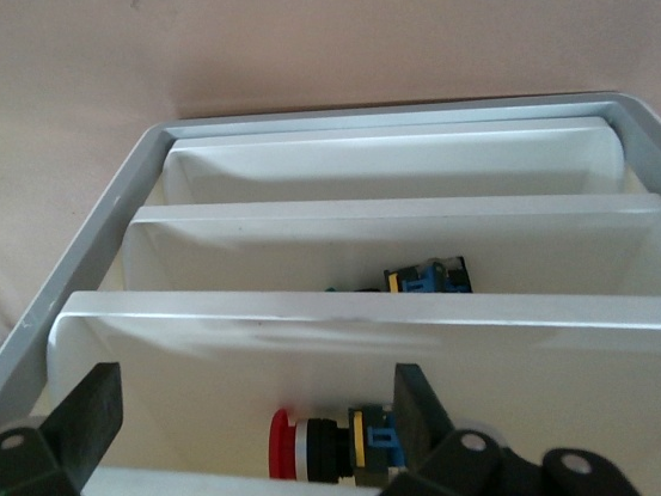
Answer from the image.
Looking at this photo, what's the depth of the red-capped switch at <325, 445>? In mm, please.
209
The red-capped switch at <325, 445> is the target. How far do I shift sideways and vertically to align? In mm, please.
28 to the right; 46 down
